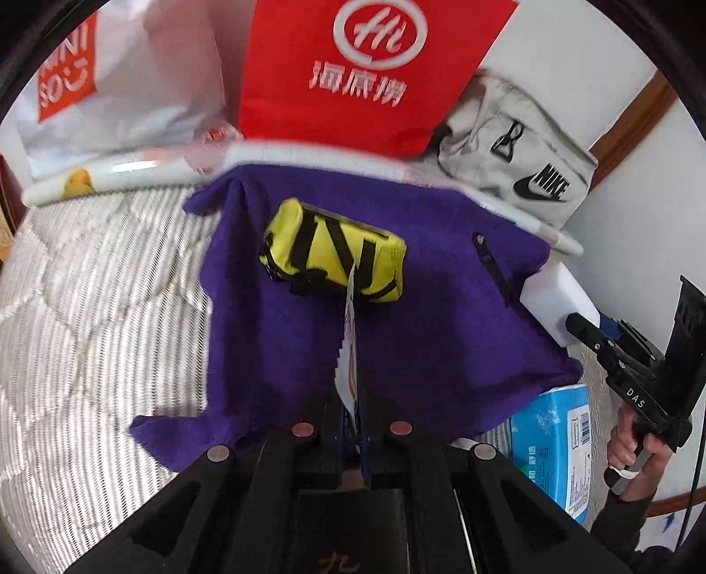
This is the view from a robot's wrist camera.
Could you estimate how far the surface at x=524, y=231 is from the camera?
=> About 27.8 cm.
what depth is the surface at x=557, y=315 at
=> About 19.0 cm.
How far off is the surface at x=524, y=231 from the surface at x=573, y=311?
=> About 14.5 cm.
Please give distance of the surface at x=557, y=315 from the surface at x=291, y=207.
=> About 23.9 cm.
